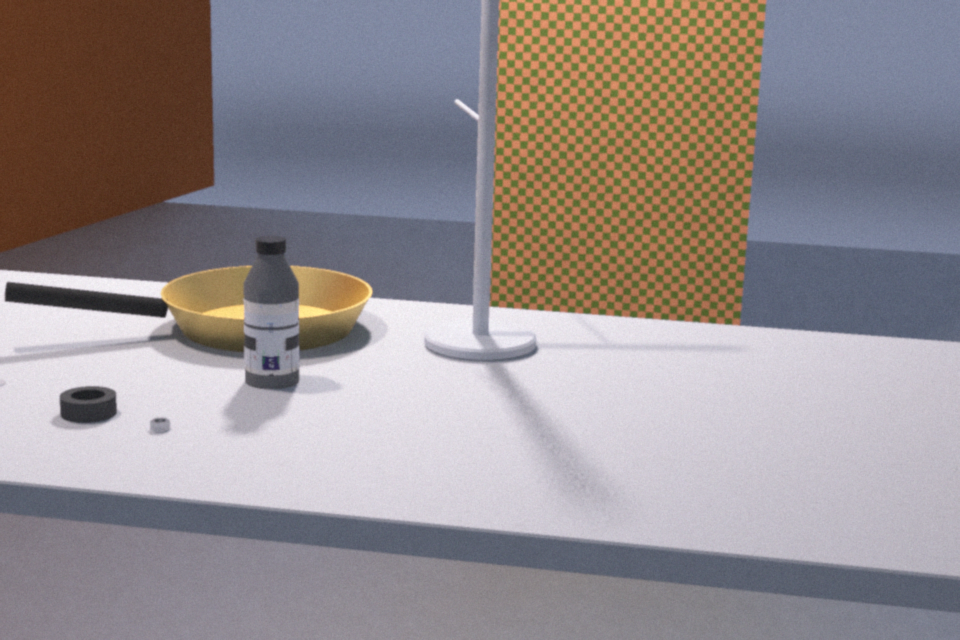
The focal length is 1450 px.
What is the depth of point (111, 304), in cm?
158.8
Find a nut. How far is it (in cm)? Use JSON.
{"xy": [160, 424], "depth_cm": 133.9}
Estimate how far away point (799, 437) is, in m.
1.377
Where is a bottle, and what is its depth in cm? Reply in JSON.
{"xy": [271, 318], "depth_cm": 144.7}
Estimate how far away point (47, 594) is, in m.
2.728
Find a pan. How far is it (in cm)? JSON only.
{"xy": [220, 301], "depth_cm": 174.0}
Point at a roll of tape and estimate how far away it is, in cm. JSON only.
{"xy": [88, 404], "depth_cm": 135.4}
